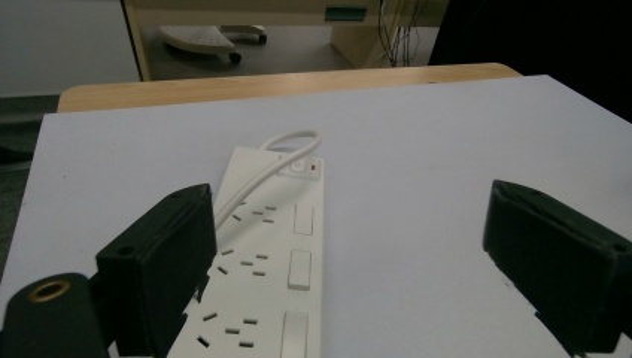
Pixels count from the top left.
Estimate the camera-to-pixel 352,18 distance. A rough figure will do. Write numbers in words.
one thousand five hundred twenty-nine millimetres
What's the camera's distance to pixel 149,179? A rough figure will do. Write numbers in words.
two hundred eighty-eight millimetres
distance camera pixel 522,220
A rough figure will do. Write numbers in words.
seventy-nine millimetres
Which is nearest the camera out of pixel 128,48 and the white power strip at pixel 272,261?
the white power strip at pixel 272,261
